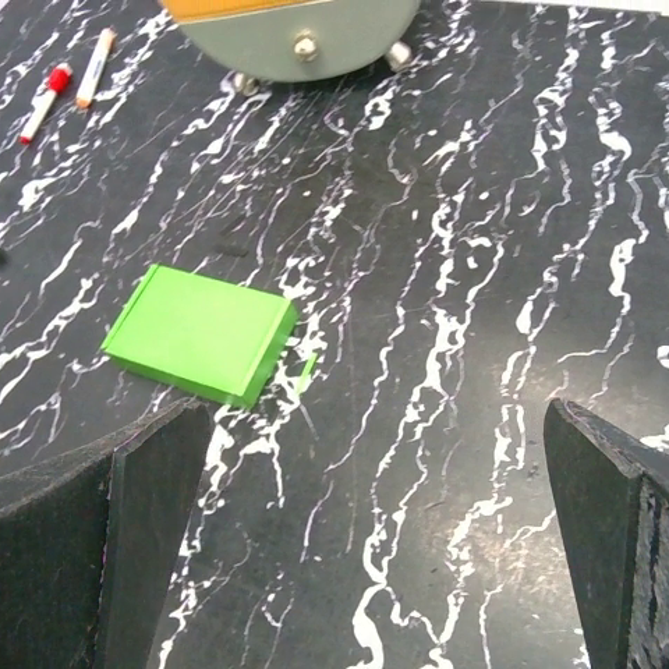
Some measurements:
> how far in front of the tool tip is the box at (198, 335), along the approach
0.210m
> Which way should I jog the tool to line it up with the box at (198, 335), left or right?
Left
